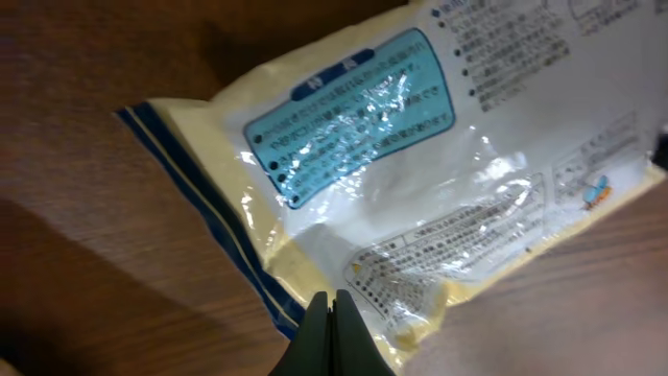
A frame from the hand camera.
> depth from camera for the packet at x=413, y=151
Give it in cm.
11
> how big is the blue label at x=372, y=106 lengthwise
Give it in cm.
6
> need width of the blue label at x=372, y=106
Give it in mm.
30
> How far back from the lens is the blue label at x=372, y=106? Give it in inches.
4
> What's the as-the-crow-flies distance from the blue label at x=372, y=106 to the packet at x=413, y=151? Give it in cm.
2
